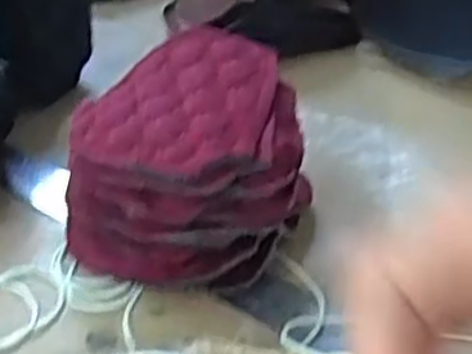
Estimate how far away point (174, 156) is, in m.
0.341
